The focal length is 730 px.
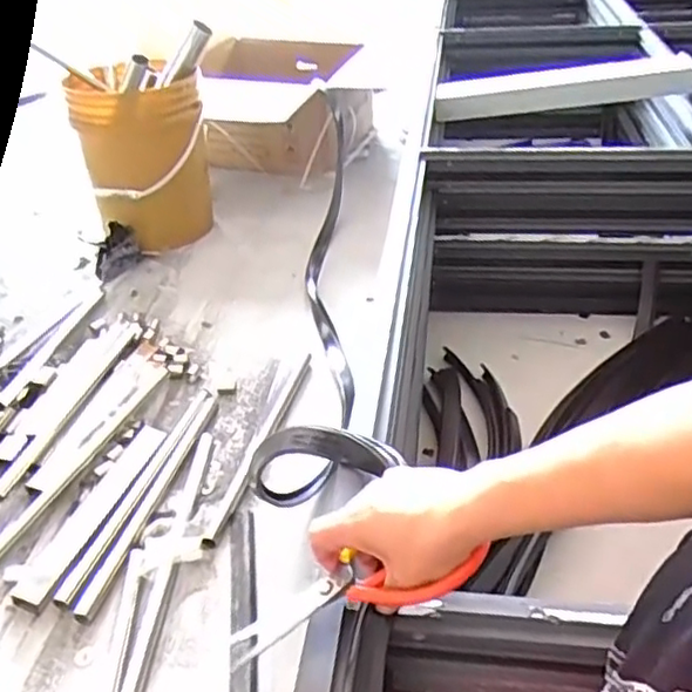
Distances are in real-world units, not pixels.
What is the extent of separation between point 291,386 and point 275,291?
0.353 meters

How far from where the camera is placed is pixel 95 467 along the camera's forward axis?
110.4 centimetres

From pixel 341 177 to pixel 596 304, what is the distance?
80.2 centimetres

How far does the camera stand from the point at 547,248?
4.520ft

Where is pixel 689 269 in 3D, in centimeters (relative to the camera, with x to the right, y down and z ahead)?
(63.0, -14.1, 133.7)

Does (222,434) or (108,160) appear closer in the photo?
(222,434)

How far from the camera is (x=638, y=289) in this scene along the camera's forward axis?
1389 millimetres

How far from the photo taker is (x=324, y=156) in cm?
204.6

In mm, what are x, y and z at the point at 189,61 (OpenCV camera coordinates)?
(-343, -623, 1597)

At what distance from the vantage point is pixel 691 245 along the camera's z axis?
132.7 centimetres

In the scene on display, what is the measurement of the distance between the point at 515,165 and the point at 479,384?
0.403m

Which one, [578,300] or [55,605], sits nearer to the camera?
[55,605]

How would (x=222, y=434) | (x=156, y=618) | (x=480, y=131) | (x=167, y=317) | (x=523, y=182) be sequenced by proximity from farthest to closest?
(x=480, y=131) > (x=167, y=317) > (x=523, y=182) > (x=222, y=434) > (x=156, y=618)

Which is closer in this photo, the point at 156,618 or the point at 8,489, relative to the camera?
the point at 156,618

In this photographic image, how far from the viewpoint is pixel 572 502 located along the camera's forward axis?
1.292ft

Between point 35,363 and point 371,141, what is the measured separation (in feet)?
4.218

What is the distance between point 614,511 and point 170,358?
1.047 metres

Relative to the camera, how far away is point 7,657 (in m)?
0.867

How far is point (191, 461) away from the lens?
3.620ft

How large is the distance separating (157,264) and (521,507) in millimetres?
1392

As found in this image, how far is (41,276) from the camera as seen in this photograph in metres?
1.628

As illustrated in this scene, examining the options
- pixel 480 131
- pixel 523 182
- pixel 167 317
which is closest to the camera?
pixel 523 182

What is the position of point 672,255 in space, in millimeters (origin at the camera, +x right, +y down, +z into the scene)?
(603, -168, 1345)
